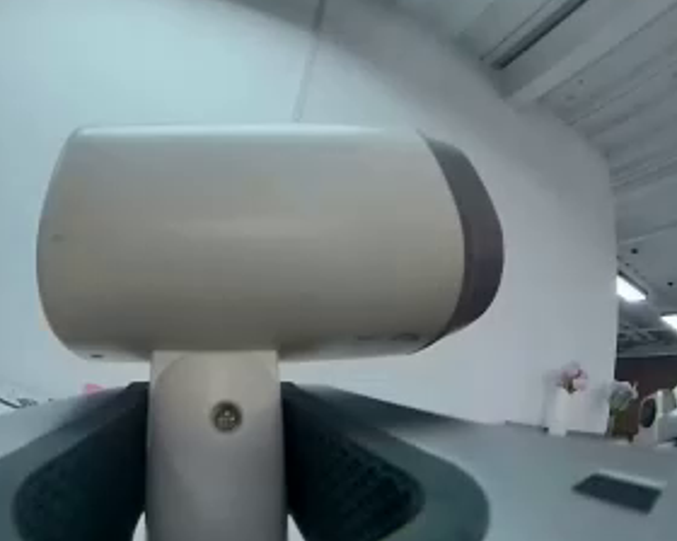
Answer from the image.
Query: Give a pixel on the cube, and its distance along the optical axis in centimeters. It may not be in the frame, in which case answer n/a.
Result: n/a
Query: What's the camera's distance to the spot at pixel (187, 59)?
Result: 95.2 cm
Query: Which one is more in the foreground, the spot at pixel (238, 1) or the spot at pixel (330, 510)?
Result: the spot at pixel (330, 510)
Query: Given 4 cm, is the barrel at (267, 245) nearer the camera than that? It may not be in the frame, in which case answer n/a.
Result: no
